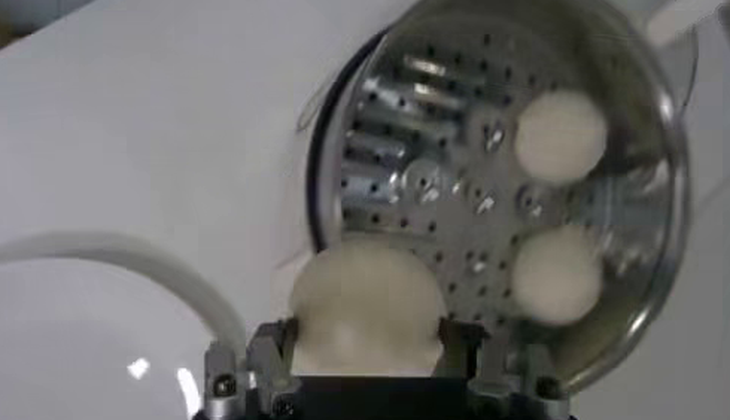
Question: From the camera, how far is pixel (414, 21) (inches)? A rough figure will do. Leave out the unit.
Answer: 13

Question: Between pixel (414, 21) and pixel (97, 90), how far is it (inches)? A rough figure will do. Leave out the unit.
Answer: 12

Question: How much distance separates the camera from pixel (97, 90) (inches)? A rough figure will do. Leave out the unit.
Answer: 17

Question: In this image, is pixel (568, 194) over 7.6 in away from the camera? Yes or no?
Answer: Yes

Question: Depth to pixel (273, 191), please. (Unit: inches) A rough figure will do. Leave out the unit.
Answer: 19

Question: Estimate the distance from the camera to pixel (709, 21). (Unit: inches) A rough figure will do. Leave out the unit.
Answer: 28

